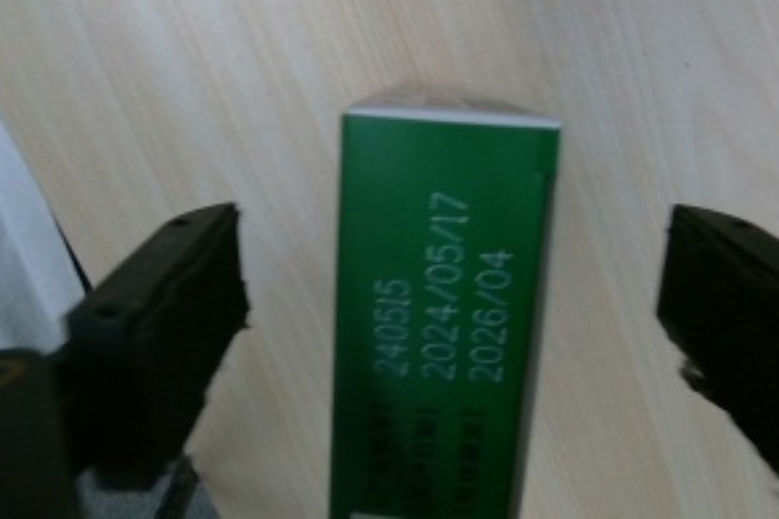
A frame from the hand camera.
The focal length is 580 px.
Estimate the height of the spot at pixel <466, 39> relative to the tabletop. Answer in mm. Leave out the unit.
0
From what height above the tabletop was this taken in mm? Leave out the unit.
212
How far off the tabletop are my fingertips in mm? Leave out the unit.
104
